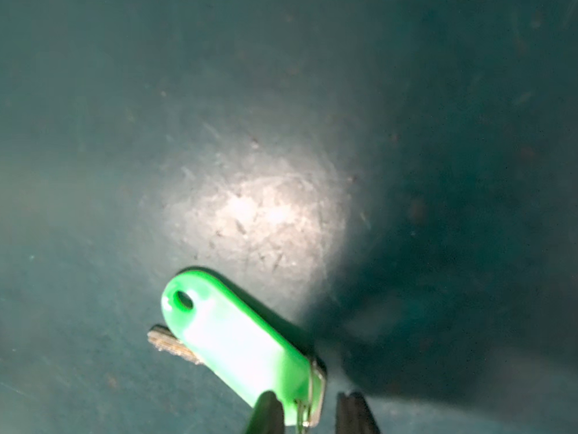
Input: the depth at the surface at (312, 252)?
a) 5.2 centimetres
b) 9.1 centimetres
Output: b)
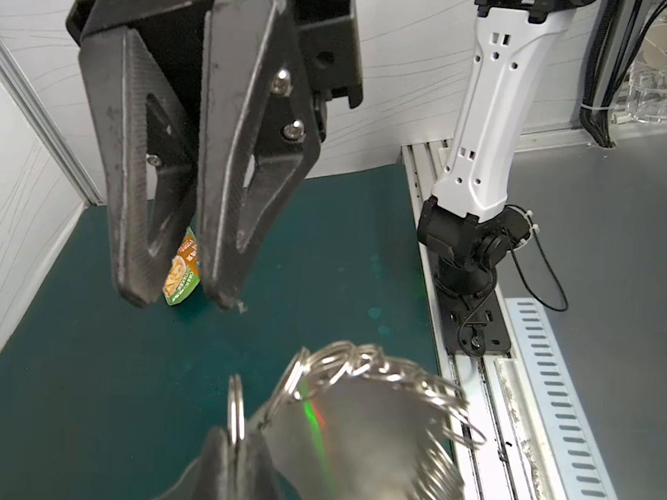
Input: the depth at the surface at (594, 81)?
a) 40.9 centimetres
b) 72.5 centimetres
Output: b)
